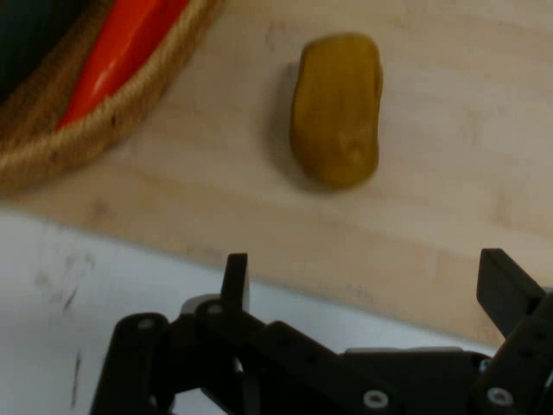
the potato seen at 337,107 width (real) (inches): 1.9
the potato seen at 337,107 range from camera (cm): 28.8
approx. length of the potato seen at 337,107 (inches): 3.6
